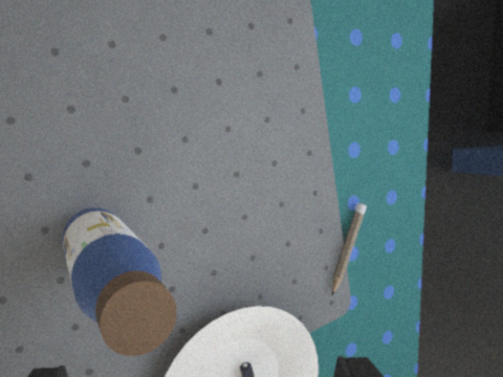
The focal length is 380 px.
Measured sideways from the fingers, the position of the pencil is five inches right.
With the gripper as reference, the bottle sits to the left.
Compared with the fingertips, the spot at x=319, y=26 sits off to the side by four inches right.
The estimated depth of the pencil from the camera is fourteen inches.
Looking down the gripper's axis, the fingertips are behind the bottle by two inches.
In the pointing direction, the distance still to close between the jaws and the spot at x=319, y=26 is eleven inches.
